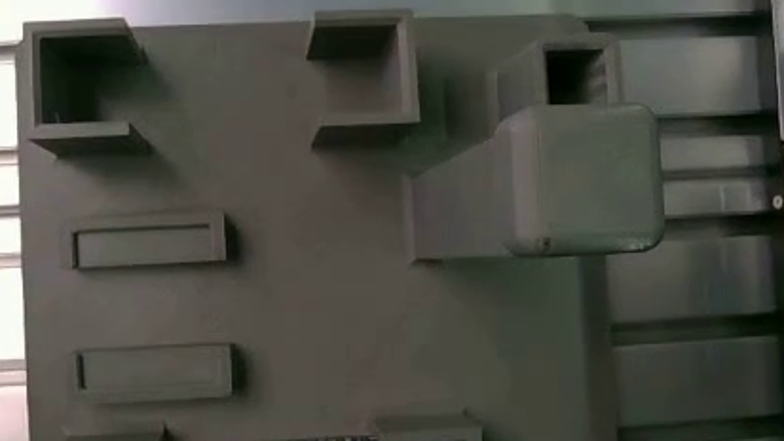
- the grey plastic holder block at (139, 240) long side: 5.6 centimeters
- the grey plastic holder block at (139, 240) real width: 1.8 centimeters
- the grey plastic holder block at (139, 240) distance from viewpoint: 26.6 centimeters
